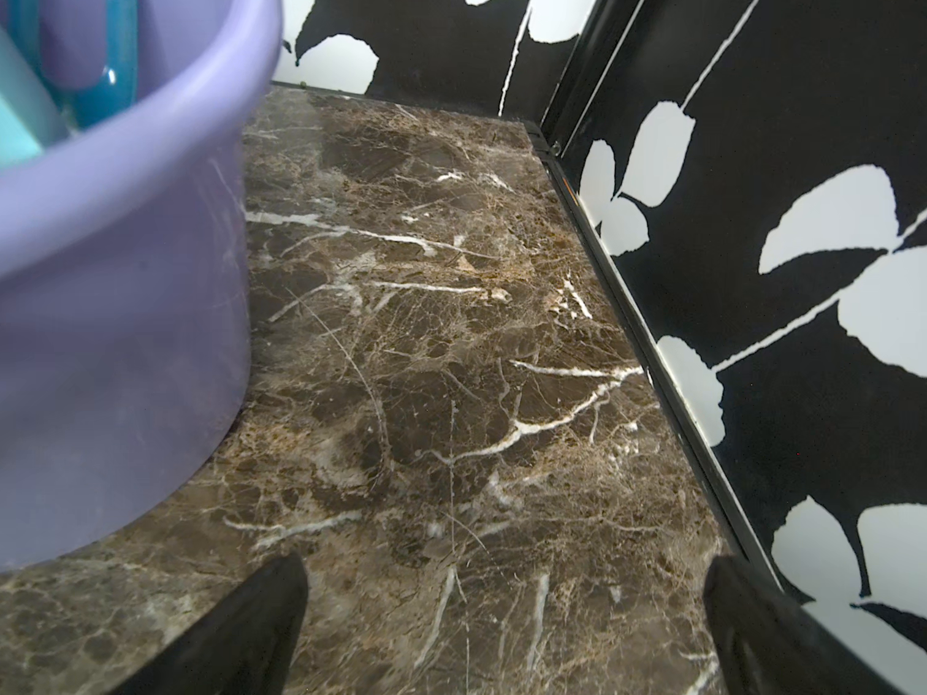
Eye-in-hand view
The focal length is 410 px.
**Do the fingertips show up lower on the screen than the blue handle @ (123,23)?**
Yes.

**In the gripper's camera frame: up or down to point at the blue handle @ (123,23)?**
Up.

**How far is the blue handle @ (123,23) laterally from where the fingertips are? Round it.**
5 inches left.

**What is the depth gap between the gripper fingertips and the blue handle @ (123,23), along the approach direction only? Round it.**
4 inches.

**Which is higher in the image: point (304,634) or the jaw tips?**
The jaw tips.

